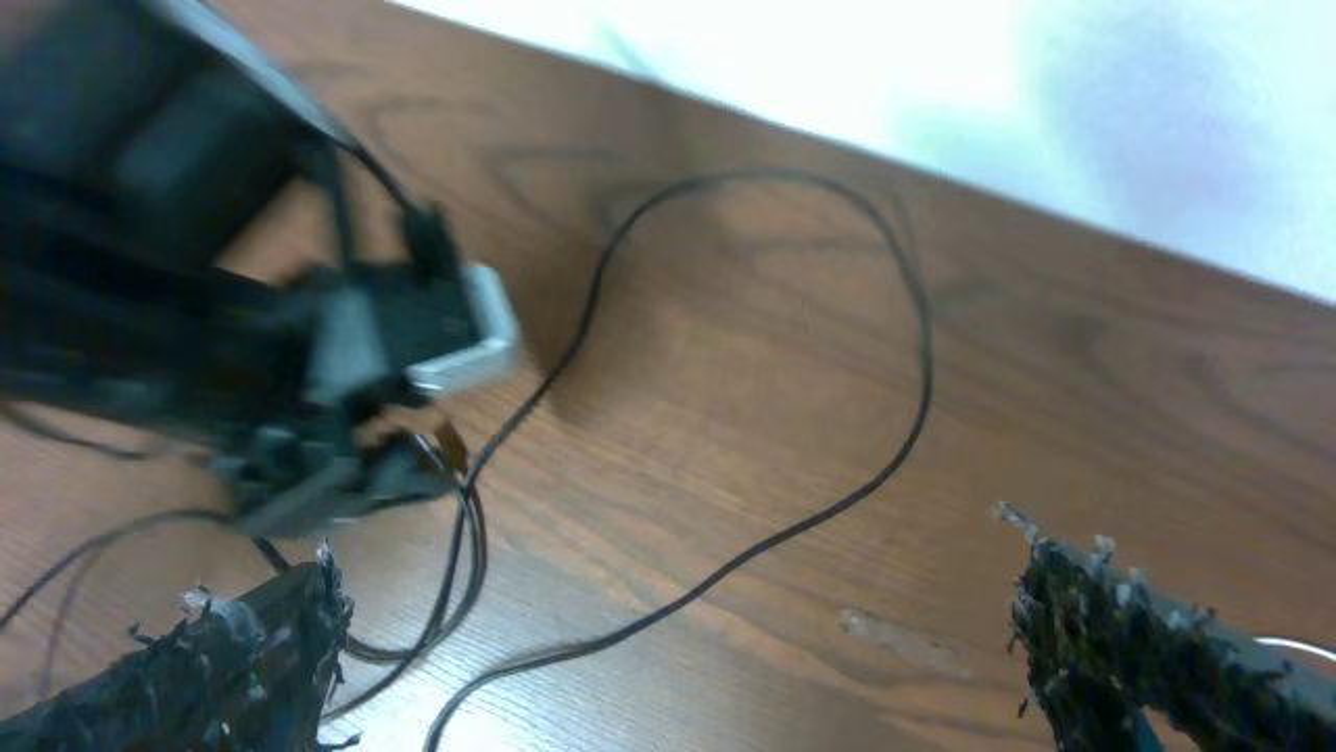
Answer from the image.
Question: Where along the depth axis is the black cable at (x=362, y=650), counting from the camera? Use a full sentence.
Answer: The scene depth at the black cable at (x=362, y=650) is 43.0 cm.

